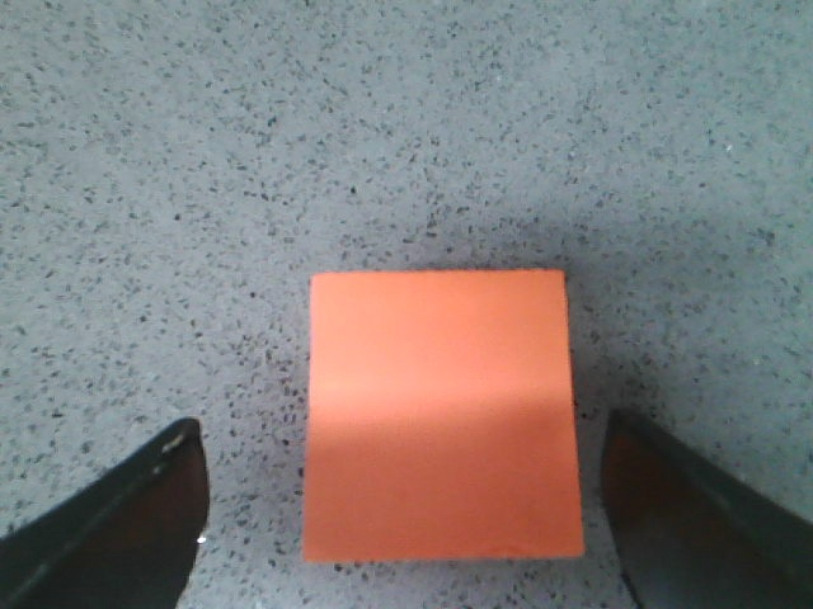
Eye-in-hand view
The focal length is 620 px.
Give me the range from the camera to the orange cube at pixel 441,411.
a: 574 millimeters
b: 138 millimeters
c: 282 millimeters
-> b
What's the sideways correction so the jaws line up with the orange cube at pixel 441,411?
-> 6 millimeters to the right.
